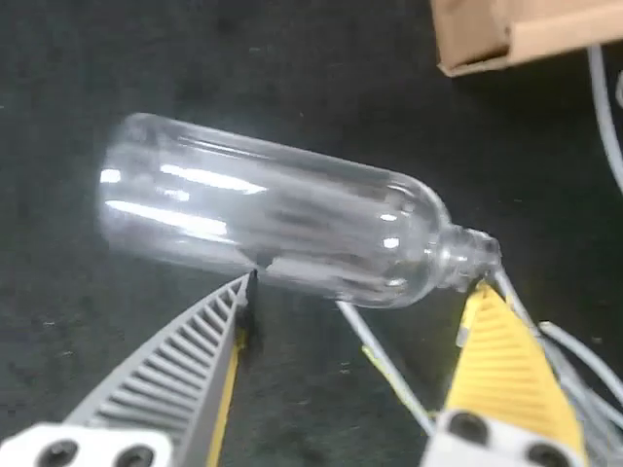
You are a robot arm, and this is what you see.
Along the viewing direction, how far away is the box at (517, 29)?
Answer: 9 cm
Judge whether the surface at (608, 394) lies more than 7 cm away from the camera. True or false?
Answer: true
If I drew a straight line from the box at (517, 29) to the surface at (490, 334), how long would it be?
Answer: 7 cm
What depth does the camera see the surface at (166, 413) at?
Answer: 9 cm
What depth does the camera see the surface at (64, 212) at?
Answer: 16 cm
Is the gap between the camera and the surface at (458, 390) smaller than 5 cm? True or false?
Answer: false
